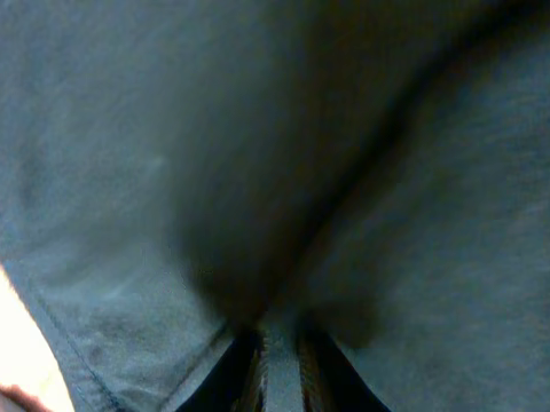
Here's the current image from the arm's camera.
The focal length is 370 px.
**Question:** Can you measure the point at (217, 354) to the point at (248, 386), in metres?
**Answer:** 0.042 m

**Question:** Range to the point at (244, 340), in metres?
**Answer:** 0.079 m

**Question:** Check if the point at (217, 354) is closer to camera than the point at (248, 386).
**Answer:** no

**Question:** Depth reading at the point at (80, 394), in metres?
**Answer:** 0.133 m

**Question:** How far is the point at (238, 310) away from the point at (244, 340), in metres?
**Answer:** 0.021 m

